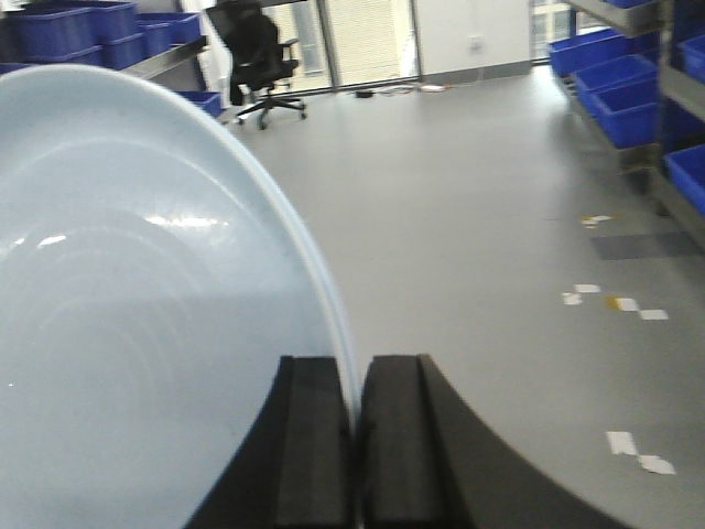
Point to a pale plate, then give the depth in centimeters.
(143, 331), 23.9 cm
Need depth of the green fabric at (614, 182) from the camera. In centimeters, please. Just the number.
no green fabric in this image
